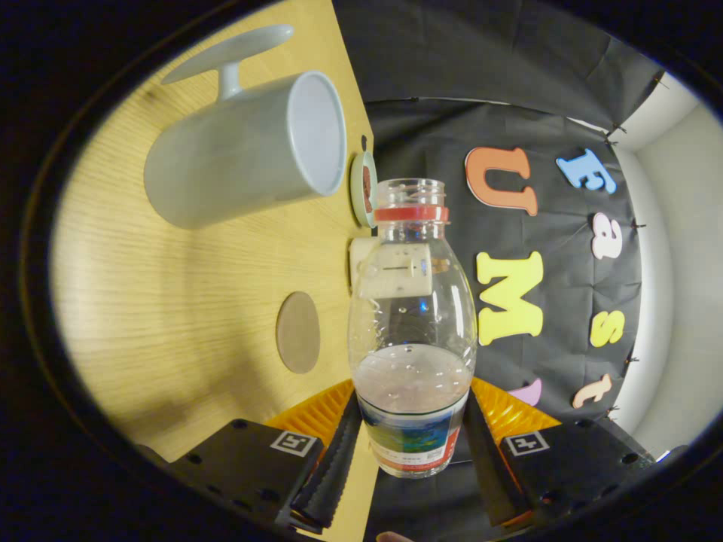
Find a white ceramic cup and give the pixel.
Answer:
[246, 150]

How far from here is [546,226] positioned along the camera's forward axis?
0.76 meters

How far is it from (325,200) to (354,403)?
1.174 feet

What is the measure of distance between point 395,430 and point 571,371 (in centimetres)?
114.8

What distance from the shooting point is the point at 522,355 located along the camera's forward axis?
2.385 feet

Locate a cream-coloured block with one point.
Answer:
(393, 267)

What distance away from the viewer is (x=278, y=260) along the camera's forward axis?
0.25m

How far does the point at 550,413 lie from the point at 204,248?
1.31 meters

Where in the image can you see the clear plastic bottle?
(412, 324)

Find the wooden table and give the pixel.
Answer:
(171,301)

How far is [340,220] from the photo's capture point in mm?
455

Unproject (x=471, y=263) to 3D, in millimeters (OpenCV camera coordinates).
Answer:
(362, -33, 760)

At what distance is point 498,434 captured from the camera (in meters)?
0.06

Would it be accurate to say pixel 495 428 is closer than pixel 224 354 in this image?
Yes

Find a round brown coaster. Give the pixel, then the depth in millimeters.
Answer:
(298, 332), 269 millimeters

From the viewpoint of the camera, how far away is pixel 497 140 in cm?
78.5

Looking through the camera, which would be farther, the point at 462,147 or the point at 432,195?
the point at 462,147

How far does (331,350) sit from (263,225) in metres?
0.23

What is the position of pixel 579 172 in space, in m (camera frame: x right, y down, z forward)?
(1.031, -0.601, 0.764)

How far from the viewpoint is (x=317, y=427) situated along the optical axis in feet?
0.28

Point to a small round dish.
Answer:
[363, 188]

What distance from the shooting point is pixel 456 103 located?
2.625ft

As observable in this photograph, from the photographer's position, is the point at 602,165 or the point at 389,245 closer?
the point at 389,245
